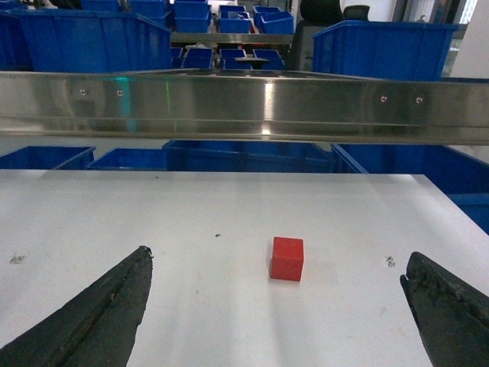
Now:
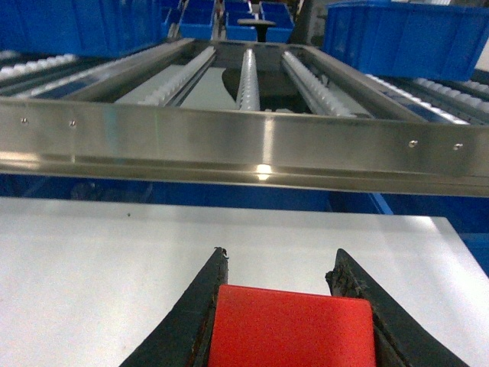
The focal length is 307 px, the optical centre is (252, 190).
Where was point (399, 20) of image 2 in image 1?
[372, 35]
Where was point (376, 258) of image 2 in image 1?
[367, 200]
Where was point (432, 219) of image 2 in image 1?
[411, 175]
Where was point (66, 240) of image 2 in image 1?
[107, 194]
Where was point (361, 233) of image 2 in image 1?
[353, 185]
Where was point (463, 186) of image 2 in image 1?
[431, 135]
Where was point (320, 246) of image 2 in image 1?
[320, 193]
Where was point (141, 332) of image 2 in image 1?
[176, 245]
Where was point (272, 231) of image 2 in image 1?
[278, 185]
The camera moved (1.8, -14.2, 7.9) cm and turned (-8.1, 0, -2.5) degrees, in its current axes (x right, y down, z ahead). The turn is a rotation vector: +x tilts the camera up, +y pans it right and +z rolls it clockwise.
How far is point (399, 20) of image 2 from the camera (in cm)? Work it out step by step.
Match in image 1: (372, 35)
Lens distortion: small
With the camera's turn undone = (372, 35) rotated by (8.1, 0, 2.5) degrees = (391, -18)
Shift in y = -18 - 20 = -38 px
Pixels from centre = -18 - 190 = -208 px
Depth = (focal length * move down - pixels from centre * move ahead) / shift = (307 * (-14.2) - (-208) * 7.9) / (-38) = (-4359.4 - (-1643.2)) / (-38) = -2716.2 / (-38) = 71.5 cm
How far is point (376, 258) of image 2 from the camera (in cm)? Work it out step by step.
Match in image 1: (367, 200)
Lens distortion: small
With the camera's turn undone = (367, 200) rotated by (8.1, 0, 2.5) degrees = (368, 162)
Shift in y = 162 - 258 = -96 px
Pixels from centre = 162 - 190 = -28 px
Depth = (focal length * move down - pixels from centre * move ahead) / shift = (307 * (-14.2) - (-28) * 7.9) / (-96) = (-4359.4 - (-221.2)) / (-96) = -4138.2 / (-96) = 43.1 cm
